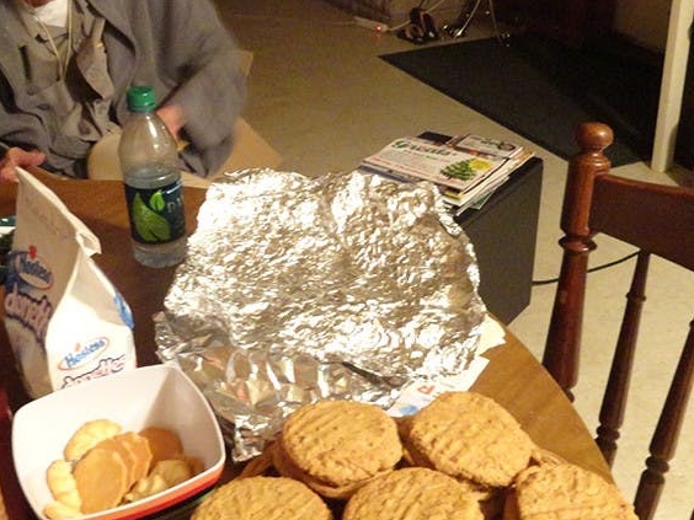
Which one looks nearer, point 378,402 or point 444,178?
point 378,402

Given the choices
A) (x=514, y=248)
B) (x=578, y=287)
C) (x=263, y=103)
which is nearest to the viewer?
(x=578, y=287)

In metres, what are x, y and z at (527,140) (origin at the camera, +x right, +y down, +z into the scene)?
(0.63, -0.42, 2.88)

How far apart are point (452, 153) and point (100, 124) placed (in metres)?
0.67

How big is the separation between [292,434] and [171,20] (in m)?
1.17

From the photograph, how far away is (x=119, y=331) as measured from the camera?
2.30 ft

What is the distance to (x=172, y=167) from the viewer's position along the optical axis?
106 cm

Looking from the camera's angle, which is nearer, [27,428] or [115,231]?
[27,428]

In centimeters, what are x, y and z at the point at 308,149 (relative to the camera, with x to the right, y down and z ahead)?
(-14, -40, 291)

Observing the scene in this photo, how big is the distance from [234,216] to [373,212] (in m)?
0.16

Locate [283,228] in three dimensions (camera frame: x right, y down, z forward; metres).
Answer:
(-0.07, -0.04, 0.94)

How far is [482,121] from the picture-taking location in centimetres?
307

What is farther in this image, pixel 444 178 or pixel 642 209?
pixel 444 178

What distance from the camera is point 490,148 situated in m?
1.46

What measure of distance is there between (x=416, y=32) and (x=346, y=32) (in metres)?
0.41

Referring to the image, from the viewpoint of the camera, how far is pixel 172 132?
58.6 inches

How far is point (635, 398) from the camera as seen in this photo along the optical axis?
1.71 meters

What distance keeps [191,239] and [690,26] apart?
212cm

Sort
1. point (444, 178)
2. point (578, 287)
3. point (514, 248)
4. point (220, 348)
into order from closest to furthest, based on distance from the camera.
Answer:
point (220, 348), point (578, 287), point (444, 178), point (514, 248)

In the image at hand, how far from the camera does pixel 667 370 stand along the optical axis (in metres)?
1.80

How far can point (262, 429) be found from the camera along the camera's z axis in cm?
70

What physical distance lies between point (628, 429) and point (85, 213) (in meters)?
1.14

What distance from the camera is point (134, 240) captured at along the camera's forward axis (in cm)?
95
